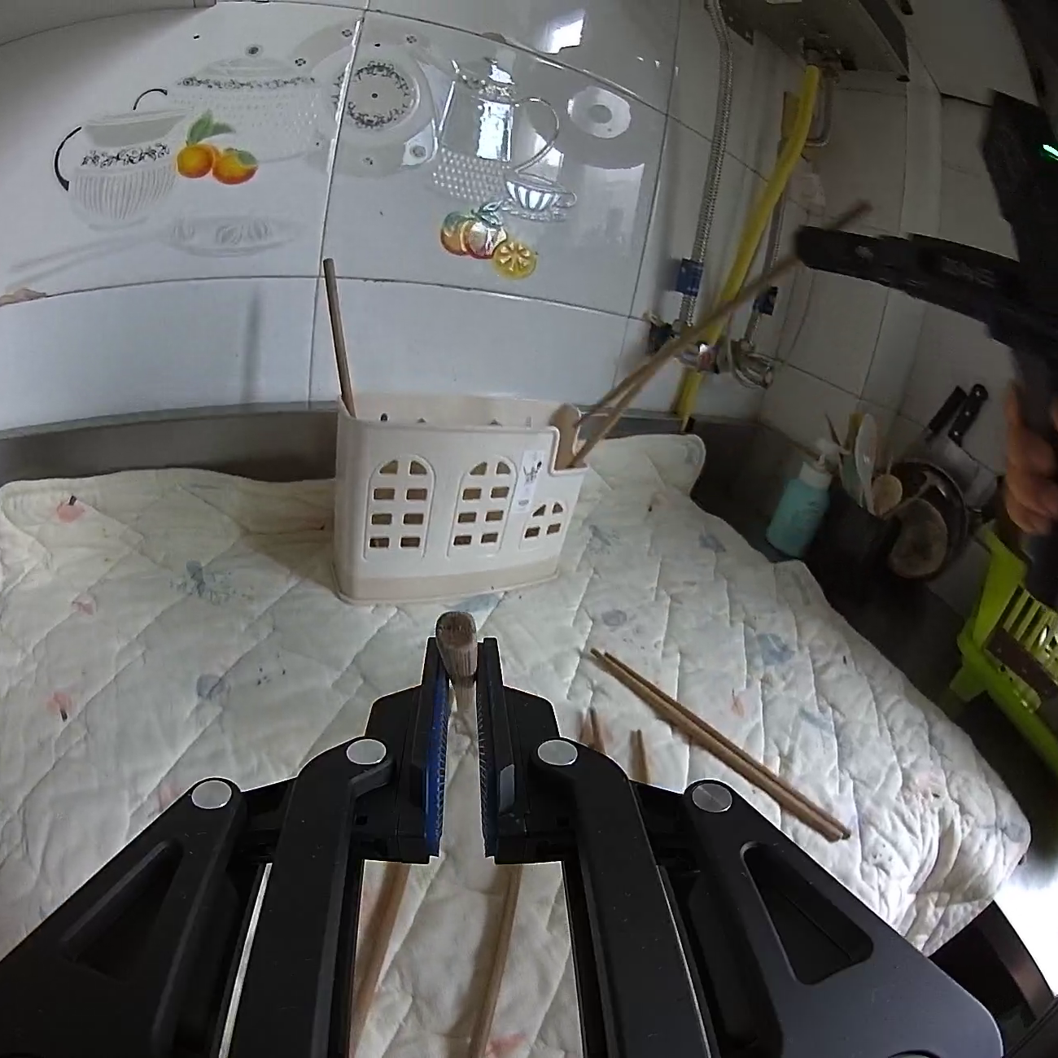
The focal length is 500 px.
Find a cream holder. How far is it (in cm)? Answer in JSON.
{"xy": [452, 509], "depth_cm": 35.3}
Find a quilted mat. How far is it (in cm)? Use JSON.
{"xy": [150, 602], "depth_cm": 31.8}
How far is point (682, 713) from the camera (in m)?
0.310
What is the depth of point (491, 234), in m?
0.394
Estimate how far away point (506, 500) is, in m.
0.366
